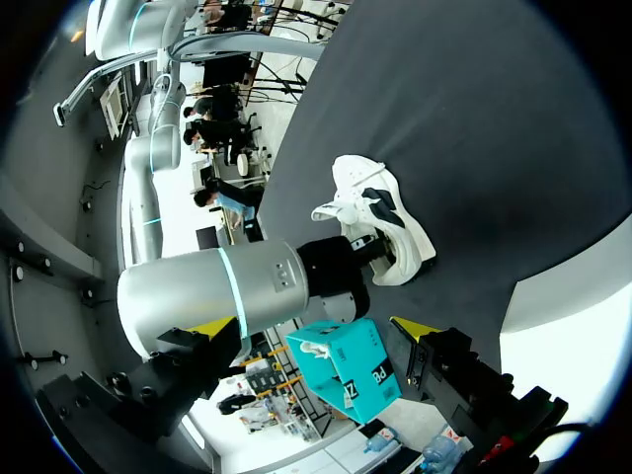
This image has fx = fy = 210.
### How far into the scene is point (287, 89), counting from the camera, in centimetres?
~113 centimetres.

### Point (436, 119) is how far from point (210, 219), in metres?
~3.74 metres.

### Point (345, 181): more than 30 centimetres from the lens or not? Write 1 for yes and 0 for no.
1

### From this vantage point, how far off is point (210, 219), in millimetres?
~3381 millimetres.

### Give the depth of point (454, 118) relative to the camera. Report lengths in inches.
~9 inches.

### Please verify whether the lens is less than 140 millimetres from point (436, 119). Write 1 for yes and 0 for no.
0

